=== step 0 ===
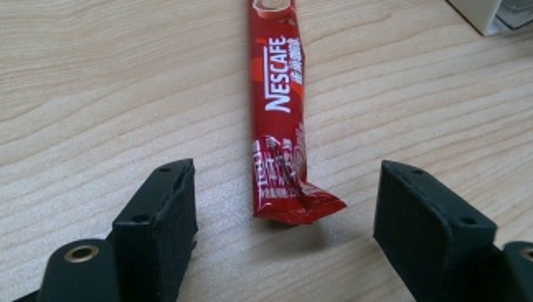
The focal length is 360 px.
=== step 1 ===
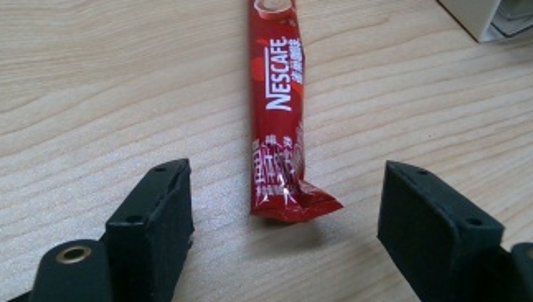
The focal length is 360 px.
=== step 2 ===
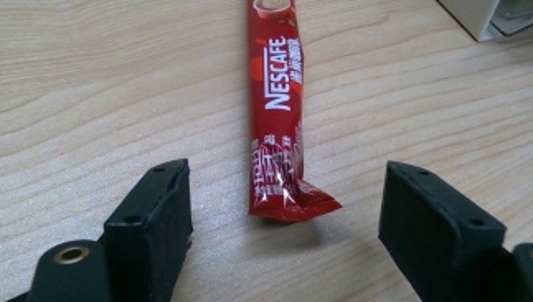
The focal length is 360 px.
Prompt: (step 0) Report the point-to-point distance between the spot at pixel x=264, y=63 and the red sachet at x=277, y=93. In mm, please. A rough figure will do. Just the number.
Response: 16

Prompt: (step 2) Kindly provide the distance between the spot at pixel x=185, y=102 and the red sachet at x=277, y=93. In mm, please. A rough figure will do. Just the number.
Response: 37

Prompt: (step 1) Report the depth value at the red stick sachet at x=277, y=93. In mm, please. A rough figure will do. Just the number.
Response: 120

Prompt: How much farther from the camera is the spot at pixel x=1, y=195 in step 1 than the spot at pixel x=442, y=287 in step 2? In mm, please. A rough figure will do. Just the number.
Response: 35

